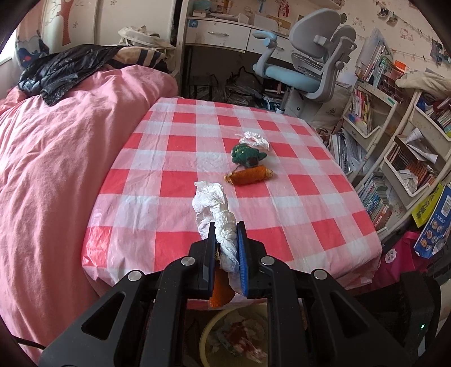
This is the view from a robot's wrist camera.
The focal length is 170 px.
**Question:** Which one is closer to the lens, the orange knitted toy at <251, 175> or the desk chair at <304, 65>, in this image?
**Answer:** The closer one is the orange knitted toy.

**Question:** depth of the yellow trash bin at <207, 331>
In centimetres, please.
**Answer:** Around 23.7 cm.

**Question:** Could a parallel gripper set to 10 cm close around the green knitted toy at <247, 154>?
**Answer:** Yes

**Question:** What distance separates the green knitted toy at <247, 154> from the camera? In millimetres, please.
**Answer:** The depth is 288 mm.

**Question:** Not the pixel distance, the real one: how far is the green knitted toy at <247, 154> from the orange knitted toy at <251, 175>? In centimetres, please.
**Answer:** I get 3.9 cm.

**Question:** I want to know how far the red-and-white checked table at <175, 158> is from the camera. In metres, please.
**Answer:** 0.290 m, roughly.

